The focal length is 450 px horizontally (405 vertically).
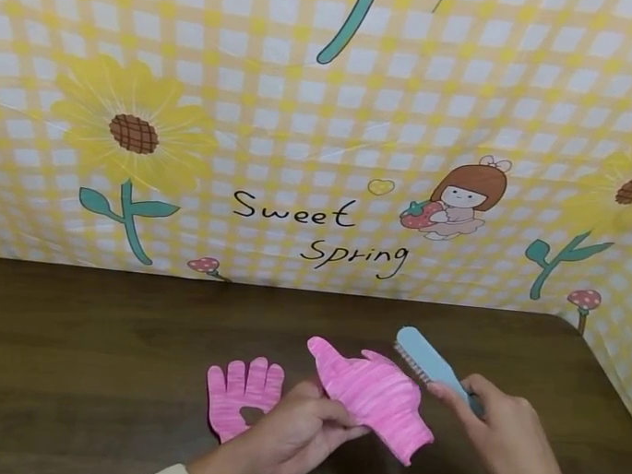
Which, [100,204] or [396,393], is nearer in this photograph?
[396,393]

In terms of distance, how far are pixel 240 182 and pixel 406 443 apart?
349 millimetres

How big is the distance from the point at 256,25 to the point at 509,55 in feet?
0.80

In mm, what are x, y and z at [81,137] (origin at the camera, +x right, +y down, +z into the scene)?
(-274, -128, 500)

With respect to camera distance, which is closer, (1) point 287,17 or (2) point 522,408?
(1) point 287,17

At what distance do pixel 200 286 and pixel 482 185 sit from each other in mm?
454

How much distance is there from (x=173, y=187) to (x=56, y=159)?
5.58 inches

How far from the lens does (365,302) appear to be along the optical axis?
30.98 inches

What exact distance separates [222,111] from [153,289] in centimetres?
38.5

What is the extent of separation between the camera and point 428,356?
0.51 m

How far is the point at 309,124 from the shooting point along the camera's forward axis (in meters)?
0.46

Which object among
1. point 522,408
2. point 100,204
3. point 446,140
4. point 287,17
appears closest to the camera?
point 287,17

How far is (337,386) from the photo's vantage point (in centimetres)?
47.3

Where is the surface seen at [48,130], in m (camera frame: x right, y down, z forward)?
(-0.306, -0.135, 0.487)

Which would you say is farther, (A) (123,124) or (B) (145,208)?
(B) (145,208)

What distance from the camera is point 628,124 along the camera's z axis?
0.51m

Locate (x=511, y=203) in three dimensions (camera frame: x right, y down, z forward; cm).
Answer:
(25.2, -4.9, 60.0)

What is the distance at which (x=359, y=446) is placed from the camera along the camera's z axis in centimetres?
57.6

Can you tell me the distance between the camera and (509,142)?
1.706 feet

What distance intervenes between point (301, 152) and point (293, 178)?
0.04 meters

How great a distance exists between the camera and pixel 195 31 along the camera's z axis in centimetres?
38.1

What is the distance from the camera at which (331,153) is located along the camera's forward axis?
497 millimetres

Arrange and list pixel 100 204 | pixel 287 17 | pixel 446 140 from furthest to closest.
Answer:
1. pixel 100 204
2. pixel 446 140
3. pixel 287 17
